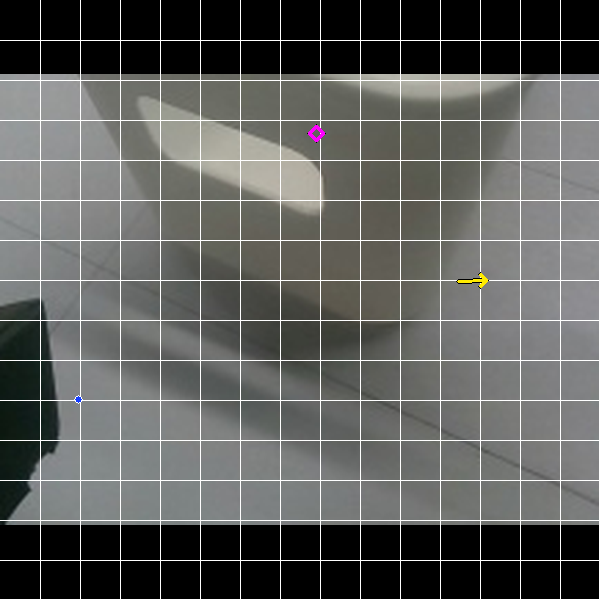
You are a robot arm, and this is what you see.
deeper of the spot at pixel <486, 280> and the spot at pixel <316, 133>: The spot at pixel <486, 280>.
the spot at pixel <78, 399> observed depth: 16.6 cm.
